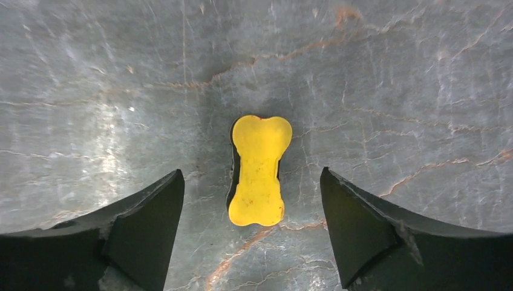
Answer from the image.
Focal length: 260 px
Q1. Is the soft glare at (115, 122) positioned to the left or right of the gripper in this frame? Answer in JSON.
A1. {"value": "left"}

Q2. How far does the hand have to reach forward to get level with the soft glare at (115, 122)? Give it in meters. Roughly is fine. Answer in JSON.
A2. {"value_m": 0.03}

